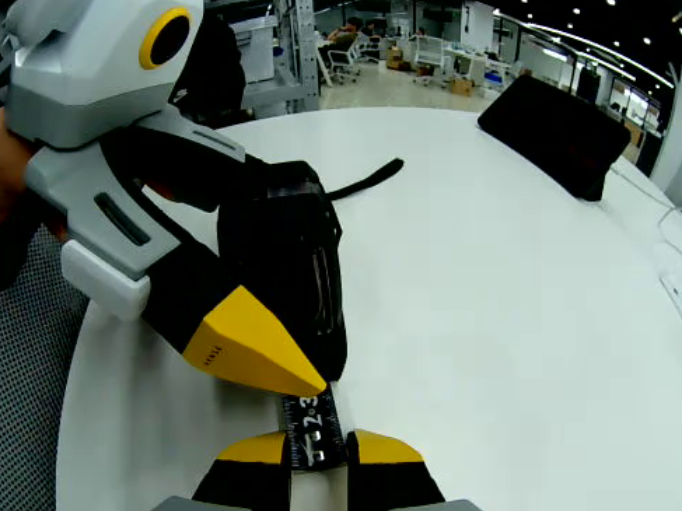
Prompt: Find the distance between the surface at x=383, y=364 and the camera.
Response: approximately 145 mm

Prompt: What is the depth value of the surface at x=446, y=357?
Response: approximately 146 mm

Prompt: I want the one farther from the camera, the blade at pixel x=307, y=426 or the surface at x=348, y=322.
Response: the surface at x=348, y=322

Prompt: What's the distance from my viewpoint to the surface at x=129, y=496?
Response: approximately 84 mm

Prompt: distance camera the surface at x=343, y=423
Response: approximately 124 mm

Prompt: Tell me the distance between the camera and the surface at x=112, y=429.
Response: approximately 109 mm

Prompt: How far is the surface at x=392, y=305 from where the picture was taken?
Response: approximately 171 mm

